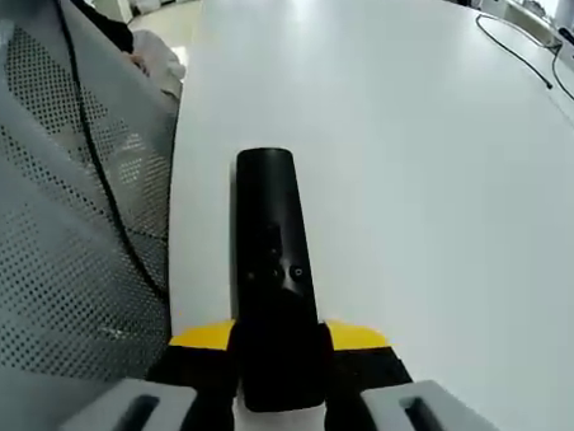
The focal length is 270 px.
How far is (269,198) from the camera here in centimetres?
14.8

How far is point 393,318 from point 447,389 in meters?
0.057

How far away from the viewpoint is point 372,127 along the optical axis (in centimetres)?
20.0

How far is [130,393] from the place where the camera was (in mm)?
50

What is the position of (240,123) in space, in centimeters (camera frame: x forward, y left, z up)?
(20.6, 3.8, 7.4)

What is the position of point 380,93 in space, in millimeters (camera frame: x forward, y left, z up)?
(225, -90, 115)

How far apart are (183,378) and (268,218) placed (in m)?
0.094

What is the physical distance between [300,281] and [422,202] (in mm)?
100

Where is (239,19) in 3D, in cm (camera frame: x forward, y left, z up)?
(34.8, 7.7, 32.0)

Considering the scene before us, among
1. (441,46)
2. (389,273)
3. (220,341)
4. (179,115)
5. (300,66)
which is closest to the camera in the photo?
(220,341)

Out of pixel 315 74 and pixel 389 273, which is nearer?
pixel 389 273

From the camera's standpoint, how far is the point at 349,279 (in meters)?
0.141

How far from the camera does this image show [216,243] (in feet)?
0.507

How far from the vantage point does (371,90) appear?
0.227 metres

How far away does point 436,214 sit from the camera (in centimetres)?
15.8

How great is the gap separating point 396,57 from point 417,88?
2.79 inches

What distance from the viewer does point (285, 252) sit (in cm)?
13.4

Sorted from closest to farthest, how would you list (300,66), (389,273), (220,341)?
(220,341) < (389,273) < (300,66)

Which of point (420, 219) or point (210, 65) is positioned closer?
point (420, 219)

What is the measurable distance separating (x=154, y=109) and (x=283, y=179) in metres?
0.141

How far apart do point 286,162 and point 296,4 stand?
1.387 ft

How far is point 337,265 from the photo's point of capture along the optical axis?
0.477 ft

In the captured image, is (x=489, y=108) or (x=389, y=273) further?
(x=489, y=108)
